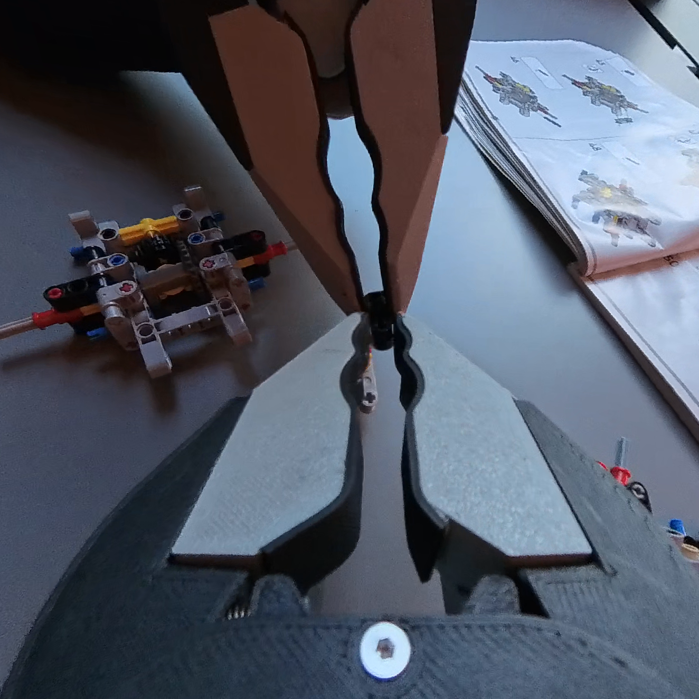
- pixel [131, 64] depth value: 26.8 centimetres
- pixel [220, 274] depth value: 18.9 centimetres
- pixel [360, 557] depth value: 15.5 centimetres
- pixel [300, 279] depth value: 22.1 centimetres
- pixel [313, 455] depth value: 8.1 centimetres
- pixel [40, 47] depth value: 26.7 centimetres
